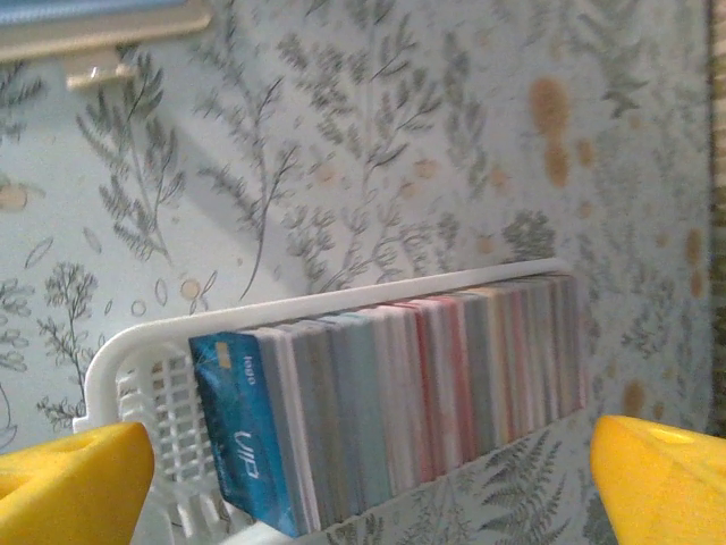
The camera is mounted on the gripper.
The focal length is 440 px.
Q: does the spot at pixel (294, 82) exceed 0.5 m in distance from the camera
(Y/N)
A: N
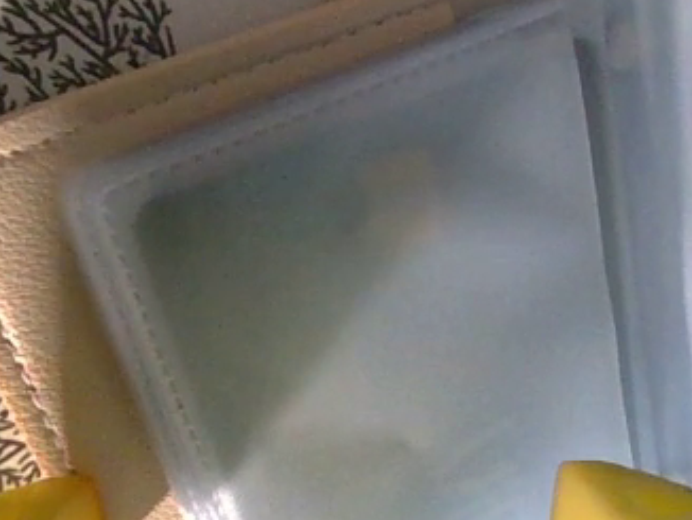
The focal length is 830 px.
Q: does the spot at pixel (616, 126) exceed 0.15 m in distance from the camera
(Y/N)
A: N
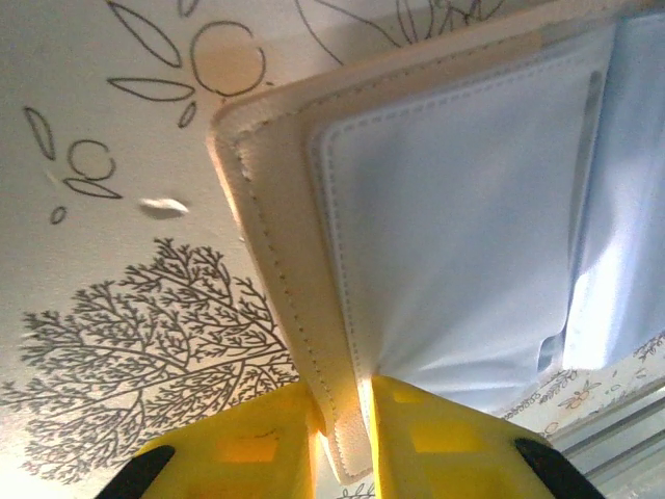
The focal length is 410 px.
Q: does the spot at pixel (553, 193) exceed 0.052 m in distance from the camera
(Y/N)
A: Y
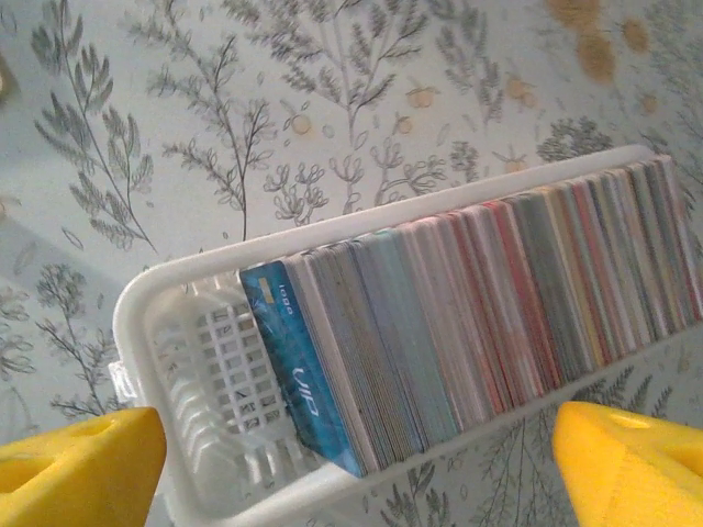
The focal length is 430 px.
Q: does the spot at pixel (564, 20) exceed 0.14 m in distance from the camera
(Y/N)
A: Y
